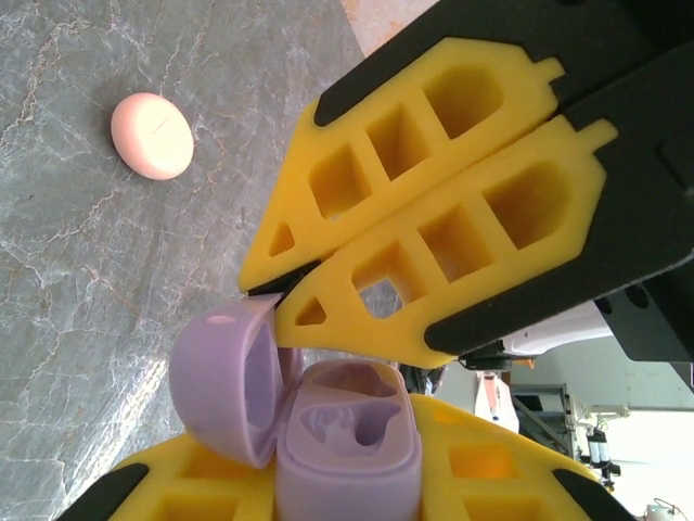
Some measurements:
Point (460,126) is farther from the camera than the pale purple charging case at (347,461) by 2.3 centimetres.
Relative to the camera, the closed pink case at (152,135) sits at a depth of 23.8 centimetres.
Measured in 3D, the distance from the pale purple charging case at (347,461) to the closed pink case at (152,135) is 23.4 centimetres.
The range from the camera to point (185,111) is 28.9 centimetres.
The scene depth at point (471,135) is 6.5 centimetres.
